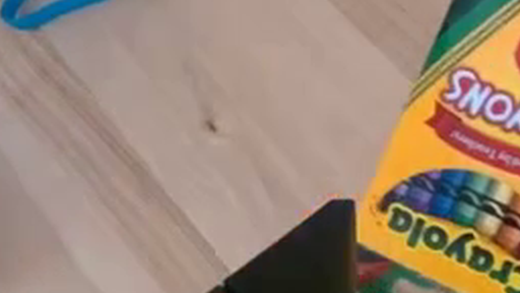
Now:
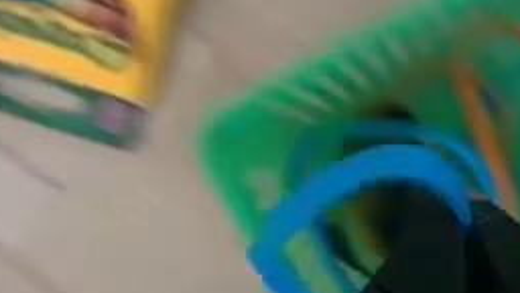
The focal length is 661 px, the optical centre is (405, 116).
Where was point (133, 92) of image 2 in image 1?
out of view
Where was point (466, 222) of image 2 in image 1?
on the gripper
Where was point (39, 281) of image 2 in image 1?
out of view
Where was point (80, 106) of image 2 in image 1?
out of view
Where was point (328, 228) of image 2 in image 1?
out of view
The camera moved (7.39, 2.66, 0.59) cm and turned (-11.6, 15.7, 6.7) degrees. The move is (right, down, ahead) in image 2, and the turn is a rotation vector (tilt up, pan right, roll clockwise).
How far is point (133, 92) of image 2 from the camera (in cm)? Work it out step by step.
Same point in image 1: out of view, so can't triangulate
Depth by eye ≈ 20.5 cm
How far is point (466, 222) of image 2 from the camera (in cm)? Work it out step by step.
Same point in image 1: it moves with the camera, so can't triangulate
Depth by eye ≈ 9.5 cm
